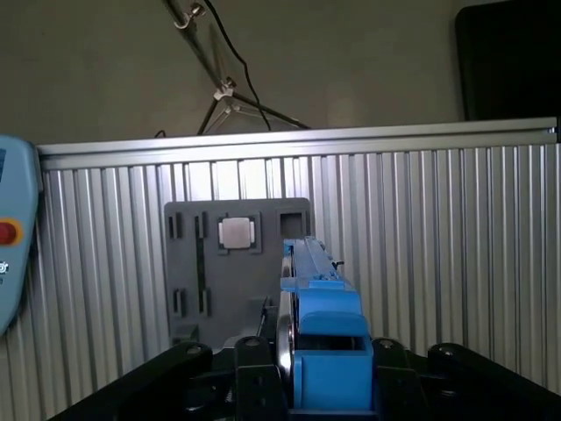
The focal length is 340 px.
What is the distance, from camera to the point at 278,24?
125.0cm

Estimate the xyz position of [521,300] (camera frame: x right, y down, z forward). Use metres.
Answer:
(0.359, 0.131, 0.508)

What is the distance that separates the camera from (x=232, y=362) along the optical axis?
3.95 inches

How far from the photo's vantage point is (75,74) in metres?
1.258

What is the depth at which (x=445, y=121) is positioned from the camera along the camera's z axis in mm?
1270

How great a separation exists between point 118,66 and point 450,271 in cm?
129.6

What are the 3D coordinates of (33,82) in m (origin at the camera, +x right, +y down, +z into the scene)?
(-0.925, -0.482, 1.264)

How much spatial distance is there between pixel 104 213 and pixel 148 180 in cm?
8.1

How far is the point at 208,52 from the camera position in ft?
4.100

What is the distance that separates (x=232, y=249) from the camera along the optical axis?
489 mm

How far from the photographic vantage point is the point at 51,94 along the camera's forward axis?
126.2 cm

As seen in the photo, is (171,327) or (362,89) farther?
(362,89)

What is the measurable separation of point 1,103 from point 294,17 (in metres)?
1.136

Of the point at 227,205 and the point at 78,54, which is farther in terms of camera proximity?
the point at 78,54

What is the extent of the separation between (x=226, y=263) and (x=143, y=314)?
0.147 metres

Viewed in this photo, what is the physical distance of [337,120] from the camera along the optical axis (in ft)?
4.144

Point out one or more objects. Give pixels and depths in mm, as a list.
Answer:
- pale blue pendant [13, 236]: 448 mm

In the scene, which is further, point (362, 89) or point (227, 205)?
point (362, 89)
